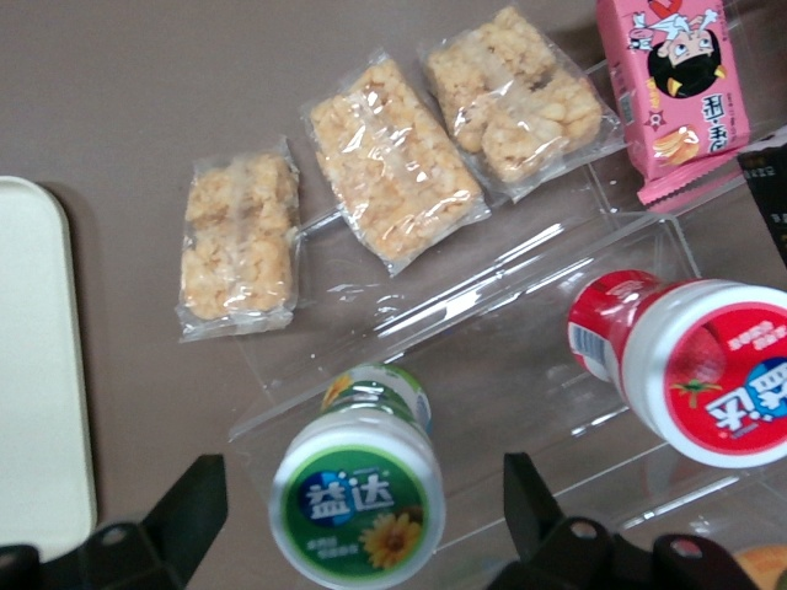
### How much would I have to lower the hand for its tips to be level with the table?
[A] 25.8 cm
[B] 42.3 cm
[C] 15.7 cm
[C]

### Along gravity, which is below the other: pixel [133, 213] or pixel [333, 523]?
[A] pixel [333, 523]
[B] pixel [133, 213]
[B]

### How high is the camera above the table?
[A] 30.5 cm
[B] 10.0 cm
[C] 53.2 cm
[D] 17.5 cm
[A]

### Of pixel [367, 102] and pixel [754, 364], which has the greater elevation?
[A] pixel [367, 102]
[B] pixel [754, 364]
[B]

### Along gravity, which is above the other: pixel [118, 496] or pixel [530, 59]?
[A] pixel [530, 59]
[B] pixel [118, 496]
[A]

